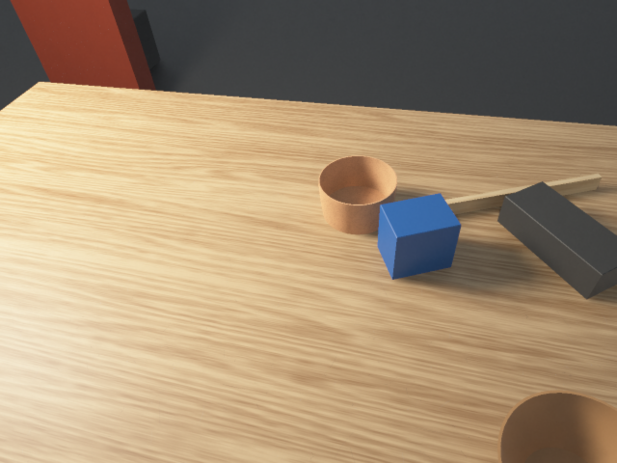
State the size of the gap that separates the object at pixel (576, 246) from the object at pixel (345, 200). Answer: 14.6 centimetres
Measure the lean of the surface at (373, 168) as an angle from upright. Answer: 3°
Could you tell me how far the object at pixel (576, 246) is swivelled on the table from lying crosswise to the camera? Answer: 65°
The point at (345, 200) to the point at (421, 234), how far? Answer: 18.3 centimetres
